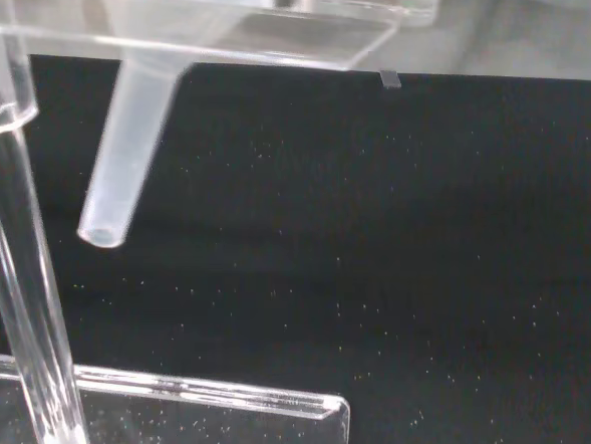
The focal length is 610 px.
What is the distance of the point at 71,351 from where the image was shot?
0.283 meters

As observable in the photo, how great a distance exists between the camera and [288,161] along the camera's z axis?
1.481ft

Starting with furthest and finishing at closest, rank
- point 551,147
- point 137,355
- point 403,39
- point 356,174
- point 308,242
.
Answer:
point 403,39, point 551,147, point 356,174, point 308,242, point 137,355

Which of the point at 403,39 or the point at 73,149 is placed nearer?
the point at 73,149

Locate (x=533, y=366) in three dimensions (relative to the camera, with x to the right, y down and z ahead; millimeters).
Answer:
(112, 68, 288)

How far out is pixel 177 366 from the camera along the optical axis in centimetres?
27.8

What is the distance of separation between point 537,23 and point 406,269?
0.796 metres

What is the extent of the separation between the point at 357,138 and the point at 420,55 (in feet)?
1.906

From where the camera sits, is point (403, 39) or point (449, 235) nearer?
point (449, 235)

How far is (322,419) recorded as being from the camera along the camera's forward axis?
253 mm

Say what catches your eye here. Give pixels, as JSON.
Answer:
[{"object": "clear post", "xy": [25, 247]}]

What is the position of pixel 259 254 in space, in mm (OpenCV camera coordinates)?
(-21, 19, 352)

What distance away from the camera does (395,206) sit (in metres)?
0.404

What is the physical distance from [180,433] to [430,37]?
34.55 inches

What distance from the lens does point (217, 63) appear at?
61.6 cm

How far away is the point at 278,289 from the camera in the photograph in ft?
1.071

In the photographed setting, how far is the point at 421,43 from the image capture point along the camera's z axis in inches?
39.18

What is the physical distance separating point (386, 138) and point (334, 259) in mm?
174
